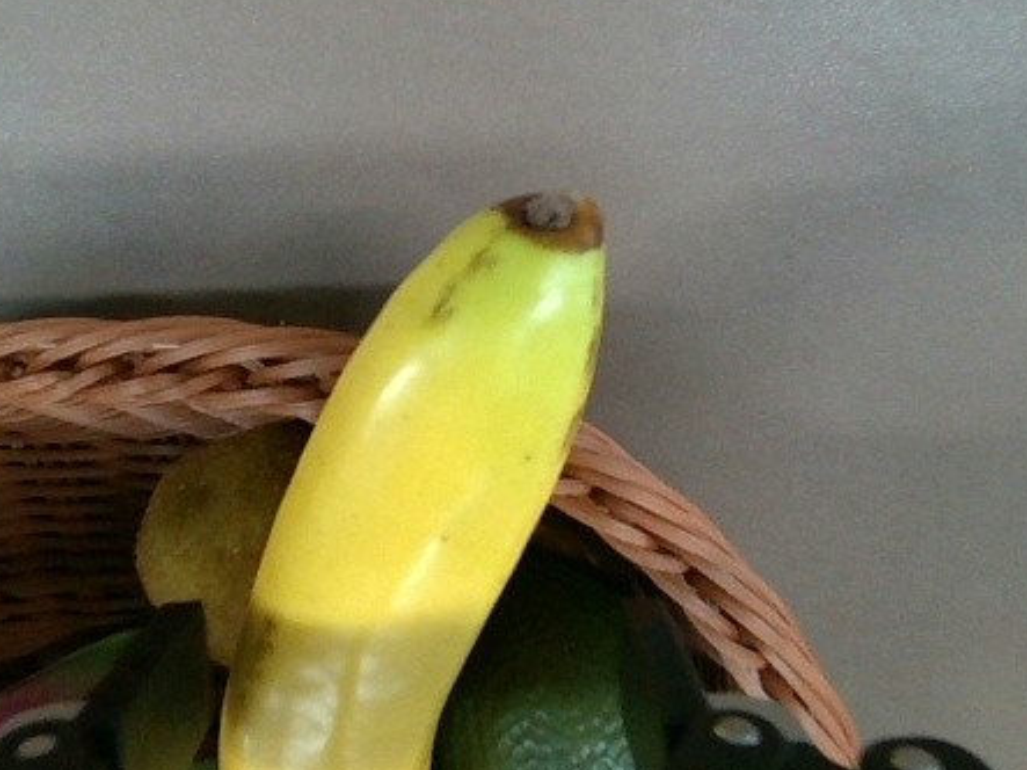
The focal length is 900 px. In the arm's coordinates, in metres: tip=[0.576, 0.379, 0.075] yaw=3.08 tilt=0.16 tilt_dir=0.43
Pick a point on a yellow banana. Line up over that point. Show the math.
Yellow banana: at (420, 511)
Spot straight below the gripper: (412, 631)
Offset right in the image ≈ 0.007 m
Offset up in the image ≈ 0.034 m
Image right, in the arm's axes = (cos(yaw), sin(yaw)) = (cos(3.08), sin(3.08)) = (-0.998, 0.062)
Image up, in the arm's axes = (-sin(yaw), cos(yaw)) = (-0.062, -0.998)
Move = offset right × image right + offset up × image up = 0.007 × (-0.998, 0.062) + 0.034 × (-0.062, -0.998) = (-0.009, -0.033) m
Target = tip + move = (0.576, 0.379) + (-0.009, -0.033) = (0.567, 0.346) m
Length of the move = √((-0.009)² + (-0.033)²) = 0.034 m
Already lined up (within 0.02 m)? 0.034 ≥ 0.02, so no
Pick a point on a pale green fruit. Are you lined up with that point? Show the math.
Pale green fruit: at (209, 522)
Spot straight below the gripper: (412, 631)
Offset right in the image ≈ -0.045 m
Offset up in the image ≈ 0.011 m
Image right, in the arm's axes = (cos(yaw), sin(yaw)) = (cos(3.08), sin(3.08)) = (-0.998, 0.062)
Image up, in the arm's axes = (-sin(yaw), cos(yaw)) = (-0.062, -0.998)
Move = offset right × image right + offset up × image up = -0.045 × (-0.998, 0.062) + 0.011 × (-0.062, -0.998) = (0.044, -0.014) m
Target = tip + move = (0.576, 0.379) + (0.044, -0.014) = (0.620, 0.365) m
Length of the move = √(0.044² + (-0.014)²) = 0.046 m
Lined up (within 0.02 m)? 0.046 ≥ 0.02, so no
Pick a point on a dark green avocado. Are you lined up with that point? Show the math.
Dark green avocado: at (559, 731)
Spot straight below the gripper: (412, 631)
Offset right in the image ≈ 0.026 m
Offset up in the image ≈ -0.023 m
Image right, in the arm's axes = (cos(yaw), sin(yaw)) = (cos(3.08), sin(3.08)) = (-0.998, 0.062)
Image up, in the arm's axes = (-sin(yaw), cos(yaw)) = (-0.062, -0.998)
Move = offset right × image right + offset up × image up = 0.026 × (-0.998, 0.062) + (-0.023) × (-0.062, -0.998) = (-0.025, 0.025) m
Target = tip + move = (0.576, 0.379) + (-0.025, 0.025) = (0.551, 0.404) m
Length of the move = √((-0.025)² + 0.025²) = 0.035 m
Lined up (within 0.02 m)? 0.035 ≥ 0.02, so no
